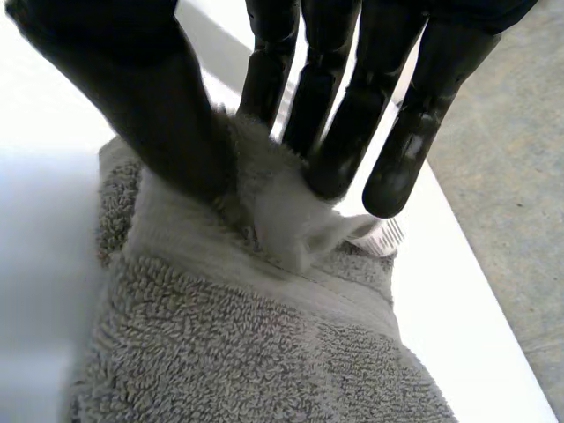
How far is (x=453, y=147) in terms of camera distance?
704 mm

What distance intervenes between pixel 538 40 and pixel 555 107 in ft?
0.512

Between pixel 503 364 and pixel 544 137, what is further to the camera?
pixel 544 137

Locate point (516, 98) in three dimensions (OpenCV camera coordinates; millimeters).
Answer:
(444, -206, 641)

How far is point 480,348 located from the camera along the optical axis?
1.297 ft

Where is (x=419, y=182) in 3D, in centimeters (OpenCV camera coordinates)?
(23.4, -4.3, 57.8)

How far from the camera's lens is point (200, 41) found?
288mm

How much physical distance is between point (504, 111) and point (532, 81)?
0.216 ft

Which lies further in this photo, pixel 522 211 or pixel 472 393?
pixel 522 211

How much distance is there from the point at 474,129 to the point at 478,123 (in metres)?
0.013

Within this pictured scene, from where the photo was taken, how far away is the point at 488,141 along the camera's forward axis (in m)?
0.656

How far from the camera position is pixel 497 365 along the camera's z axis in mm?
408

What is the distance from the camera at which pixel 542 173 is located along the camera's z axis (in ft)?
1.879

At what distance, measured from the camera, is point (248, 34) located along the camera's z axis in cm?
36.5

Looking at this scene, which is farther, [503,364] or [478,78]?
[478,78]

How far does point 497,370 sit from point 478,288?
0.474 ft

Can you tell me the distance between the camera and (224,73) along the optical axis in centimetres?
29.1

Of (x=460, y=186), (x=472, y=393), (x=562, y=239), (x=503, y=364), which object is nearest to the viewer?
(x=472, y=393)

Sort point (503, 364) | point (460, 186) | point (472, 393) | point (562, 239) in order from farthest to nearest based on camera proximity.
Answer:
point (460, 186)
point (562, 239)
point (503, 364)
point (472, 393)

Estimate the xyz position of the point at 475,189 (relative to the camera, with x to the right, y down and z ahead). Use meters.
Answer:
(0.368, -0.035, 0.646)

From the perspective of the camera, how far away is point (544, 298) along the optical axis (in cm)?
52.0

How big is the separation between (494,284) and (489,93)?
37.5cm

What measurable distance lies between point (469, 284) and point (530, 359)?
0.156m
